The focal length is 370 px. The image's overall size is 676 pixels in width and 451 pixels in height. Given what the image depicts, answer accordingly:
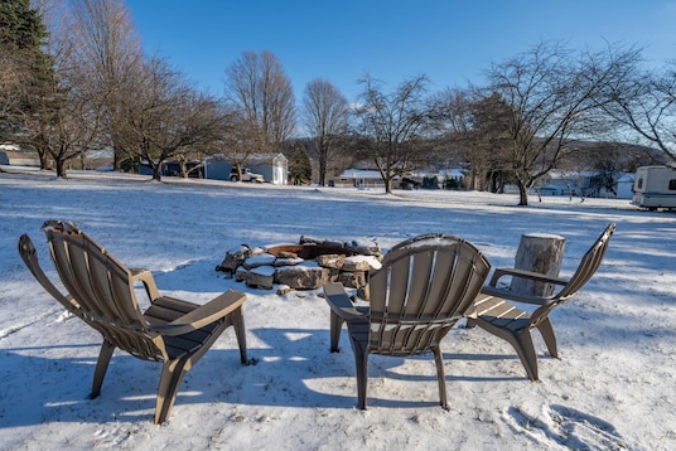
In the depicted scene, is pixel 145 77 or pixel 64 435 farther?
pixel 145 77

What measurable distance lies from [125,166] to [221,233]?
90.3 feet

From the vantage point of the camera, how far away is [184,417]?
194 centimetres

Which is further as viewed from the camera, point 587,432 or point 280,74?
point 280,74

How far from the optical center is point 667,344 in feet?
10.3

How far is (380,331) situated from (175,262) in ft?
13.2

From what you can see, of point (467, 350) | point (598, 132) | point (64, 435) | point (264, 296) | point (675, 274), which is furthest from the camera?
point (598, 132)

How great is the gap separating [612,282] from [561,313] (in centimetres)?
168

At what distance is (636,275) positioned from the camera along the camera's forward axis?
5296mm

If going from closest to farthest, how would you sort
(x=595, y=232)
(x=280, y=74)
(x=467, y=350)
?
(x=467, y=350), (x=595, y=232), (x=280, y=74)

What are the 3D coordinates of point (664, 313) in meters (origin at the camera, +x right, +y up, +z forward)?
(3.25, -0.89, 3.85)

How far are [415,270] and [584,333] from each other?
2.36m

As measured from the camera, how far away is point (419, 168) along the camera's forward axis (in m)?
21.3

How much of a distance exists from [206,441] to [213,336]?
0.58 m

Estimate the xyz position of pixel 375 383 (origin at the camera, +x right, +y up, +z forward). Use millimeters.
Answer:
(238, -1044, 2385)

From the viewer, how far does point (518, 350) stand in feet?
7.96

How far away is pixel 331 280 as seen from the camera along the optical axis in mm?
4211

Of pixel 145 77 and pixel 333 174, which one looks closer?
pixel 145 77

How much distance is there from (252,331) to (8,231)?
5.96 meters

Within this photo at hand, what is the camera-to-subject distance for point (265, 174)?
112 ft

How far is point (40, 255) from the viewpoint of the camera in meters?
5.35

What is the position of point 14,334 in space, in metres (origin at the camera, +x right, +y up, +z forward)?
(-2.65, -0.89, 2.79)

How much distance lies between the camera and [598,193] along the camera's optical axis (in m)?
39.2
